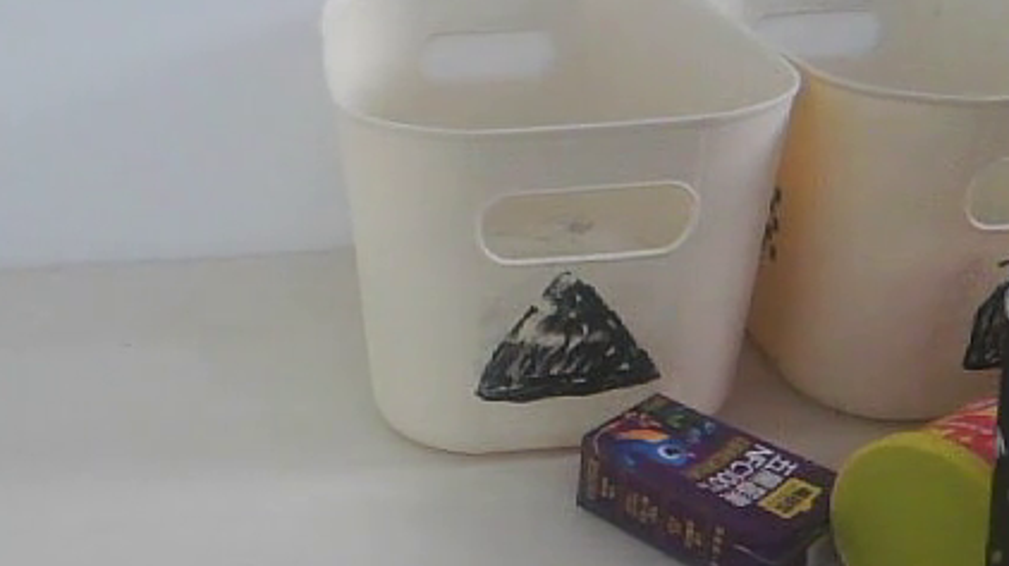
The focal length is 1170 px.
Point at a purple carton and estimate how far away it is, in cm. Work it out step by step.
Position in the image: (706, 497)
Endpoints: (585, 433), (812, 546)
Apparent size = √((812 - 585)² + (546 - 433)²) = 254 px
Real size ≈ 9.4 cm
Depth = focal length · real size / apparent size = 1170 · 9.4 / 254 = 43.3 cm
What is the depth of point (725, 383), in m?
0.494
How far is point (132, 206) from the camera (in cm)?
65.3
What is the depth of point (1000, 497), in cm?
28.7
